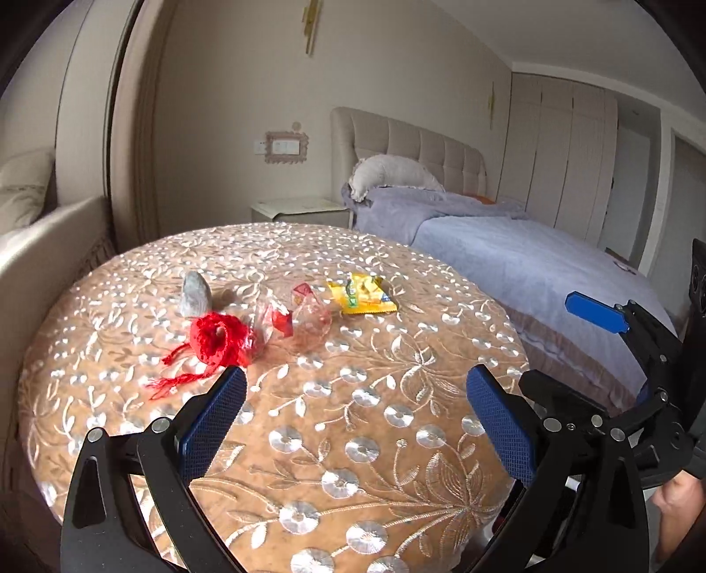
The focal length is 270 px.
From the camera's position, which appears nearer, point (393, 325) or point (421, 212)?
point (393, 325)

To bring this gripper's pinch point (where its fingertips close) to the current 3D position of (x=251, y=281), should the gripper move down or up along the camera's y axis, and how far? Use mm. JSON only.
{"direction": "up", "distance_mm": 55}

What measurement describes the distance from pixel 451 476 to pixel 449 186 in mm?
2415

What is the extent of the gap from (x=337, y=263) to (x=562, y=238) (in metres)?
1.868

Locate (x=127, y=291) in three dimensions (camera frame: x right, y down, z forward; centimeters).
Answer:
(-35.5, -0.7, 31.5)

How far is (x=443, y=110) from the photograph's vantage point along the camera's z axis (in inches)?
74.16

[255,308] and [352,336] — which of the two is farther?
[255,308]

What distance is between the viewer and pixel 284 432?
18.2 cm

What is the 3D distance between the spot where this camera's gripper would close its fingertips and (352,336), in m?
0.168

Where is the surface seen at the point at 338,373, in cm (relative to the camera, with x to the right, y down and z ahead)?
(-1.5, 7.2, 24.7)

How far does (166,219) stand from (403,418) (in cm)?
148.2

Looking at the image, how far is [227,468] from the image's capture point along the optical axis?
145 mm

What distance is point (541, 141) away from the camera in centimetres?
231.5

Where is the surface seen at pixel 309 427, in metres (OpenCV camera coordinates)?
(-0.034, 0.102, 0.190)

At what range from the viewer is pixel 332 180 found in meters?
1.587

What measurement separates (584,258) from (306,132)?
1754mm

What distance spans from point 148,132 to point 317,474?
125.9cm

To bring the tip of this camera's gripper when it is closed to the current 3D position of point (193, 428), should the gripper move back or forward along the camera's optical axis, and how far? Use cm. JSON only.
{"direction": "back", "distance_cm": 6.7}

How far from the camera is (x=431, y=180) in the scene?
174.6cm

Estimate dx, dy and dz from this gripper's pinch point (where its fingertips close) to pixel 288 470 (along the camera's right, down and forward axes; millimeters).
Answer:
(-45, 85, 24)

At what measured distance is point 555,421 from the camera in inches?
2.42

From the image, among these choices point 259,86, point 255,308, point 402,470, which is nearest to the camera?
point 402,470

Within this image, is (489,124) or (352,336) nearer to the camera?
(352,336)

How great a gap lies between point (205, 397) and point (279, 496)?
10.9cm

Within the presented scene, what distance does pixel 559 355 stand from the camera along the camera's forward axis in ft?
2.367

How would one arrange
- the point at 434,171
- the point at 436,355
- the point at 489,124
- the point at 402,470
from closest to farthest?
the point at 402,470, the point at 436,355, the point at 434,171, the point at 489,124

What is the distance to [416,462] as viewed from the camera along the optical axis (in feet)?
0.549
